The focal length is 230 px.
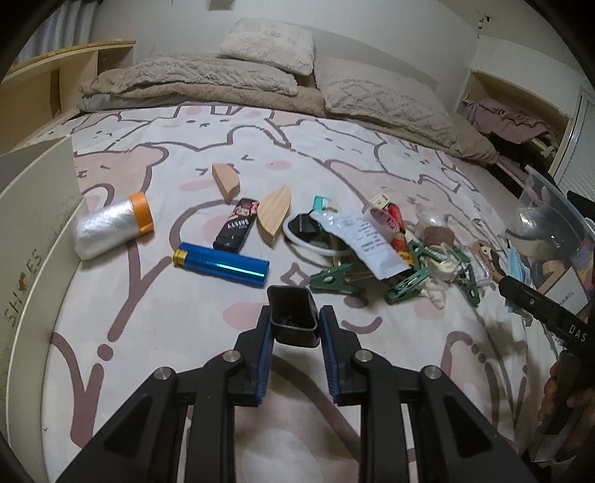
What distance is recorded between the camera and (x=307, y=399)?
0.415 feet

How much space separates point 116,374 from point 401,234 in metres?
0.320

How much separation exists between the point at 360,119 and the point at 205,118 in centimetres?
54.5

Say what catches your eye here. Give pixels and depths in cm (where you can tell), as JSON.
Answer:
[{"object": "white shoe box", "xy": [34, 238]}, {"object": "black card box", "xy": [237, 224], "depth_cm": 21.8}, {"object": "blue lighter", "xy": [221, 263], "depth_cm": 18.2}, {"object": "clear plastic container", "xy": [558, 238]}, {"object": "small black open-topped box", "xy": [294, 316], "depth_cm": 11.4}]

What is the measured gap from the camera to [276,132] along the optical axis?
1.483ft

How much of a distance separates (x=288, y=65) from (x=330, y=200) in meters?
0.766

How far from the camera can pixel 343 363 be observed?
0.077 meters

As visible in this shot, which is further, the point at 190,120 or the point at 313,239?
the point at 190,120

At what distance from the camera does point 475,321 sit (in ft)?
0.640

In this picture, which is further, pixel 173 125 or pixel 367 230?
pixel 173 125

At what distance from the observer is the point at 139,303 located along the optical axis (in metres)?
0.146

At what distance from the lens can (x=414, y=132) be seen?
747 millimetres

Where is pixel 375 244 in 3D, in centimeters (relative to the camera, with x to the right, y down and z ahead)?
(7.3, -1.0, 20.0)

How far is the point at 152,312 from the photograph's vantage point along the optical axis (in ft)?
0.475

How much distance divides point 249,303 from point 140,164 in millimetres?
317

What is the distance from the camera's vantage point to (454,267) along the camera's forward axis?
0.730ft

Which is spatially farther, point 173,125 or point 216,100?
point 216,100

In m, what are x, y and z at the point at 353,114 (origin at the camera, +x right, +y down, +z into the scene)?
(0.211, -0.503, 0.692)
